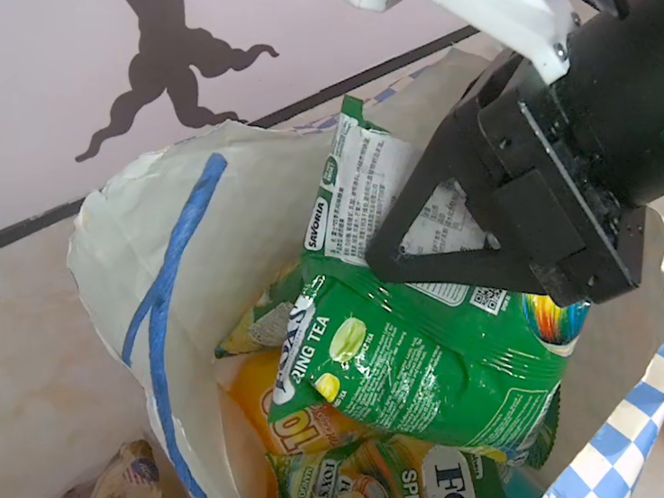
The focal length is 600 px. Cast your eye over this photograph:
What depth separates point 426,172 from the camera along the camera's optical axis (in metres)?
0.21

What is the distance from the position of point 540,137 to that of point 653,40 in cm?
3.9

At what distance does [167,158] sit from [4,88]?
14.74 inches

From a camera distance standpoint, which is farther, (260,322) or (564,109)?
(260,322)

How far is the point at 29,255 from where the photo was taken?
64.0 cm

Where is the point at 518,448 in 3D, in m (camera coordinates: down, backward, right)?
(0.084, -0.262, 0.085)

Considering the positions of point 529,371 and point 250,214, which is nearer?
point 529,371

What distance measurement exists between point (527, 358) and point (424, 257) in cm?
5.7

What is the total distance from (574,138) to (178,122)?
614mm

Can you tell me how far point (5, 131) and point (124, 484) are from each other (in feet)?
1.22

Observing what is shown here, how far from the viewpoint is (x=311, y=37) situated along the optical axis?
758 mm

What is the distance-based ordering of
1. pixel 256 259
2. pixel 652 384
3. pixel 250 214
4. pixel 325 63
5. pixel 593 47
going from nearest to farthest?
pixel 593 47, pixel 652 384, pixel 250 214, pixel 256 259, pixel 325 63

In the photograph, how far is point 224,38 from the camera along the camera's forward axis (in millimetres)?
703

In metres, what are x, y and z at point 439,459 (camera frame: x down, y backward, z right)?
(0.140, -0.416, 0.077)

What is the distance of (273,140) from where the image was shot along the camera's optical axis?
35.8 centimetres

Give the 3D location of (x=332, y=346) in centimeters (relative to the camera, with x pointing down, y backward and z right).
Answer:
(3.7, -24.5, 0.1)

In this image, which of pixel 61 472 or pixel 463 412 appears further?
pixel 61 472

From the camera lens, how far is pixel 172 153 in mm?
329

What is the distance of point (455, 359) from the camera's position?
0.24 m

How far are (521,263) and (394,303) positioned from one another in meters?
0.07

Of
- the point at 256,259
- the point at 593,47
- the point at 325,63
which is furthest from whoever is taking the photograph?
the point at 325,63

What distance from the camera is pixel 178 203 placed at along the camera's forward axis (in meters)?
0.34

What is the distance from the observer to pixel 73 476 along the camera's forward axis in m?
0.50
